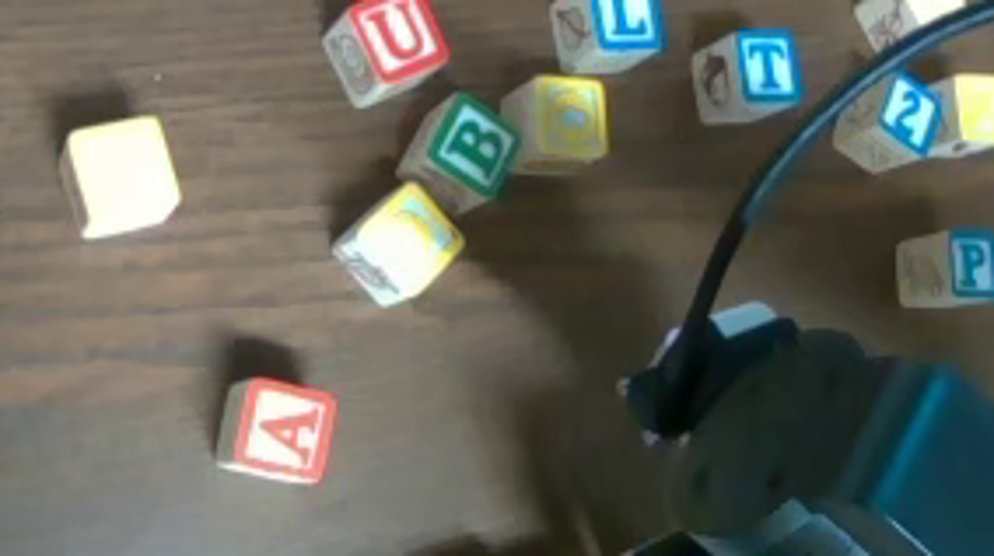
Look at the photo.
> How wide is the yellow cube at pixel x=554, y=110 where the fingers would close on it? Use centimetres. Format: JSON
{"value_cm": 3.5}
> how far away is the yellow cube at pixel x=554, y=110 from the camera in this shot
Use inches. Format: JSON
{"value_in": 16.6}
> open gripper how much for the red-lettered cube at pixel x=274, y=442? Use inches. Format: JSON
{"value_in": 1.4}
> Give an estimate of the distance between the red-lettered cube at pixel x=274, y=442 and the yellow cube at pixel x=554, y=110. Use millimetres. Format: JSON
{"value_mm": 163}
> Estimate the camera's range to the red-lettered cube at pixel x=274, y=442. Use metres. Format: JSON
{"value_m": 0.374}
